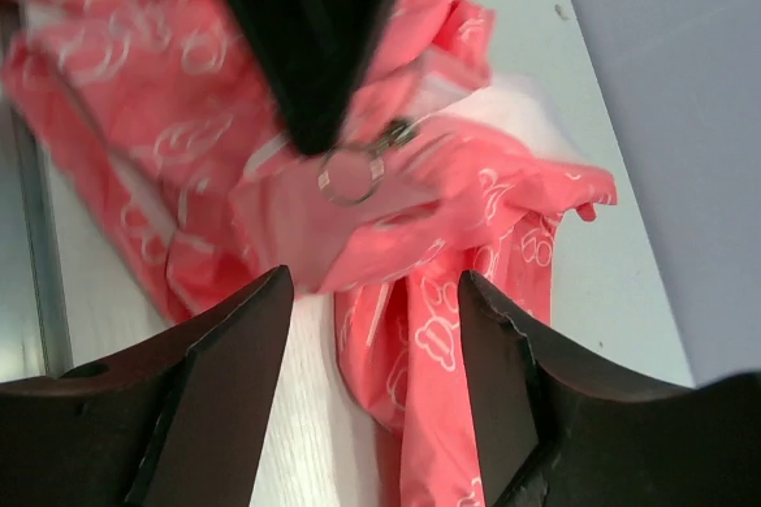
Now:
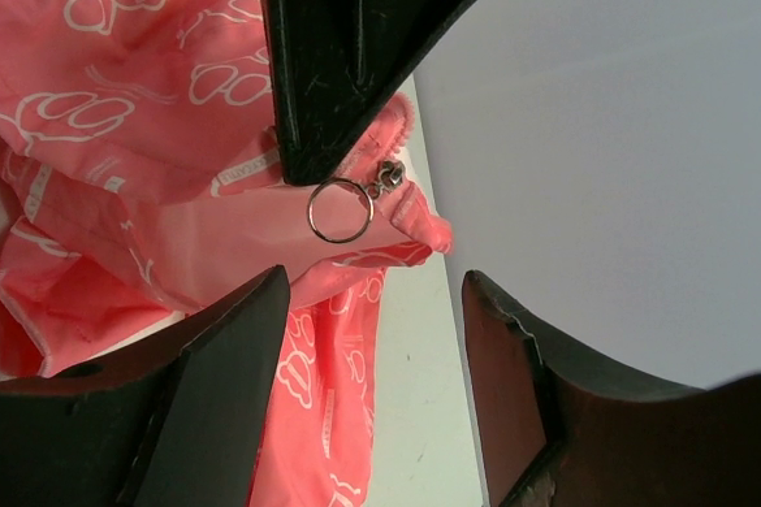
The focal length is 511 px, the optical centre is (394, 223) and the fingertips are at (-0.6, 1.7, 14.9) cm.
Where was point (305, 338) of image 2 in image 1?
[446, 305]
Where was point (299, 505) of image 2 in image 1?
[446, 457]
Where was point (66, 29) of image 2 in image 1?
[184, 74]
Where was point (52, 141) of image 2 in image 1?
[174, 163]
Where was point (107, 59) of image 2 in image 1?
[220, 87]
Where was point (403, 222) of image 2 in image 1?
[418, 173]
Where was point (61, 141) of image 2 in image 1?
[179, 162]
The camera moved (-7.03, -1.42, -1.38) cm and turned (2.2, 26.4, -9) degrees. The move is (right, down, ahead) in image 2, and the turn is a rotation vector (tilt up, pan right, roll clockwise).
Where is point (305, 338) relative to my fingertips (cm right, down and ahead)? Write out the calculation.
In image 1: (446, 305)
Lens distortion: small
Corrected for the turn = (446, 305) rotated by (-2.2, -26.4, 9) degrees = (186, 320)
Shift in x = 186 - 305 = -119 px
Pixels from centre = 186 - 394 = -208 px
Depth = (focal length · move right - pixels from centre · move ahead) / shift = (511 · (-7.03) - (-208) · (-1.38)) / (-119) = (-3592.33 - 287.04) / (-119) = -3879.37 / (-119) = 32.6 cm
Right of the camera = (x - centre x) · depth / focal length = (305 - 394) · 32.6 / 511 = -5.7 cm
Down from the camera = (y - centre y) · depth / focal length = (338 - 223) · 32.6 / 511 = 7.3 cm
From the fingertips = (right, down, depth) - fingertips = (-5.7, 7.3, 32.6) - (-0.6, 1.7, 14.9) = (-5.1, 5.6, 17.7) cm
Between the fingers? no
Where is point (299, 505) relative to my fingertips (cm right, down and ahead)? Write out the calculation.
In image 1: (446, 457)
Lens distortion: small
Corrected for the turn = (446, 457) rotated by (-2.2, -26.4, 9) degrees = (157, 488)
Shift in x = 157 - 299 = -142 px
Pixels from centre = 157 - 394 = -237 px
Depth = (focal length · move right - pixels from centre · move ahead) / shift = (511 · (-7.03) - (-237) · (-1.38)) / (-142) = (-3592.33 - 327.06) / (-142) = -3919.39 / (-142) = 27.6 cm
Right of the camera ≈ -5.2 cm
Down from the camera ≈ 15.4 cm
From the fingertips = (right, down, depth) - fingertips = (-5.2, 15.4, 27.6) - (-0.6, 1.7, 14.9) = (-4.6, 13.7, 12.7) cm
Between the fingers? no
